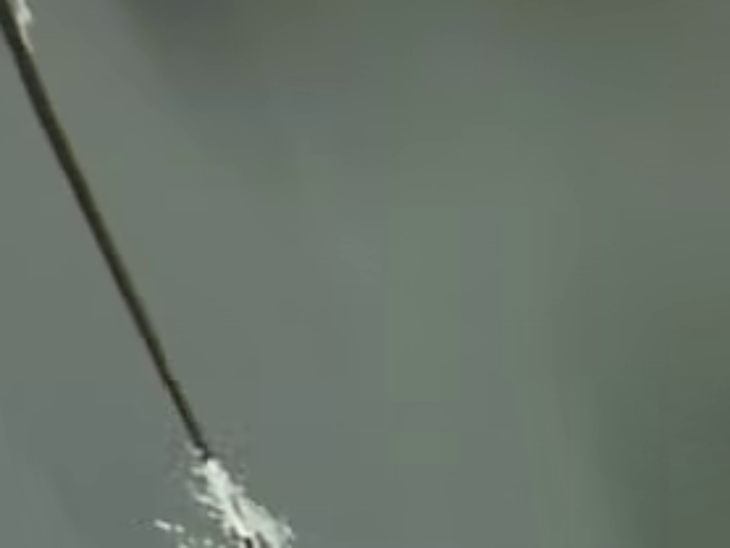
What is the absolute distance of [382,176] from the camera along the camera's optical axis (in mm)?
102

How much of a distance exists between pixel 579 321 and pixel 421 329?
0.081ft

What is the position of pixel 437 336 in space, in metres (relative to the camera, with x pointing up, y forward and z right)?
(-0.011, 0.110, 0.012)

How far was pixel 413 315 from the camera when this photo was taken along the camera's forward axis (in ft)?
0.360

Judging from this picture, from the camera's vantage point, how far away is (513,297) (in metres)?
0.103

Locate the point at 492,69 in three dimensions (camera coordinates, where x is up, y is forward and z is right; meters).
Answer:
(0.027, 0.091, 0.017)

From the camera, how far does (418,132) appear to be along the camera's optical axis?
9.8cm

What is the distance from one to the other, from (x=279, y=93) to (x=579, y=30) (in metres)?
0.043

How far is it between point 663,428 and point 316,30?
8.1 centimetres

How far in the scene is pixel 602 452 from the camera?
0.356ft

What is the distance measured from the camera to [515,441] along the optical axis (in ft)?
0.372

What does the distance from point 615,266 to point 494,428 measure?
36mm

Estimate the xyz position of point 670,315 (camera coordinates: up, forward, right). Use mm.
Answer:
(-7, 97, 44)

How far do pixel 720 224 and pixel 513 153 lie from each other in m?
0.028

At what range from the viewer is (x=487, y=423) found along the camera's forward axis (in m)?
0.114

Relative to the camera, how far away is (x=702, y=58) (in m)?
0.083

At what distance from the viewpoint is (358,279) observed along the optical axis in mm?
110
